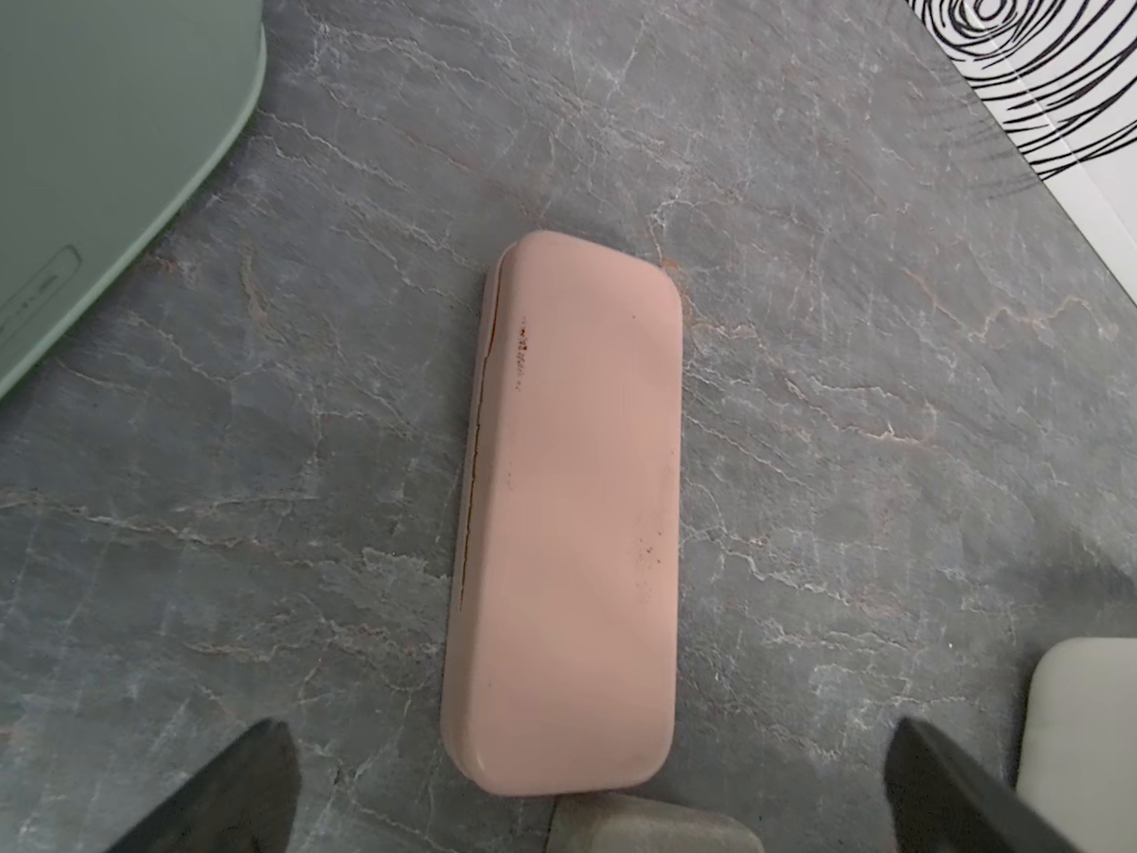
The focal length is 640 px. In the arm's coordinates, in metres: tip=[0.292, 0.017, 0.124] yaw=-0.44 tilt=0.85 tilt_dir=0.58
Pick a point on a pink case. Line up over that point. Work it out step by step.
Pink case: pixel (559, 651)
Going straight down, the gripper lands at: (397, 640)
Offset right in the image ≈ 0.040 m
Offset up in the image ≈ -0.002 m
Image right, in the arm's axes = (cos(yaw), sin(yaw)) = (cos(-0.44), sin(-0.44)) = (0.905, -0.426)
Image up, in the arm's axes = (-sin(yaw), cos(yaw)) = (0.426, 0.905)
Move = offset right · image right + offset up · image up = 0.040 · (0.905, -0.426) + (-0.002) · (0.426, 0.905) = (0.035, -0.019) m
Target = tip + move = (0.292, 0.017) + (0.035, -0.019) = (0.327, -0.002) m
Distance to move = √(0.035² + (-0.019)²) = 0.040 m
Lined up before moving (within 0.02 m)? 0.040 ≥ 0.02, so no
